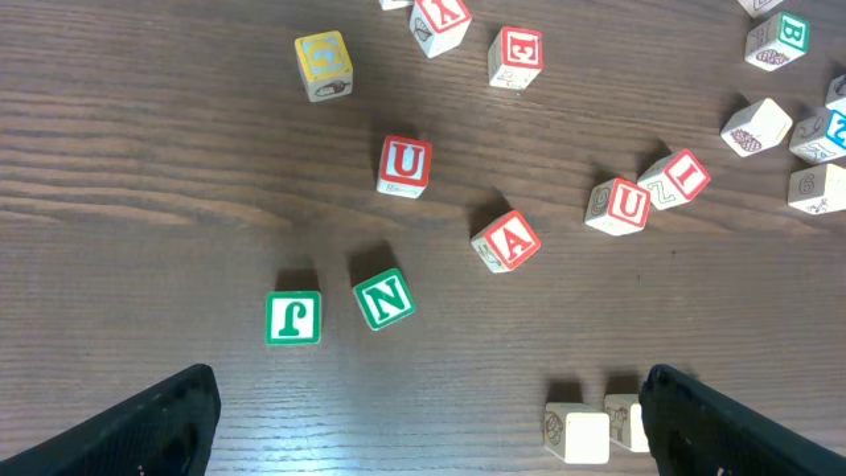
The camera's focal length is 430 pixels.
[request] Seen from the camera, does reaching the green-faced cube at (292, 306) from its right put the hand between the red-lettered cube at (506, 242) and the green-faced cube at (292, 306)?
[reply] yes
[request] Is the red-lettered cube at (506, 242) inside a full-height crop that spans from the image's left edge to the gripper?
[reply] no
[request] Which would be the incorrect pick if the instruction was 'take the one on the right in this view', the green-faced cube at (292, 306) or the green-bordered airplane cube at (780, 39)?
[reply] the green-faced cube
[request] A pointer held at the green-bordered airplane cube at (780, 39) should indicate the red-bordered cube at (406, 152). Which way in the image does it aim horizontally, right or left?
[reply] left
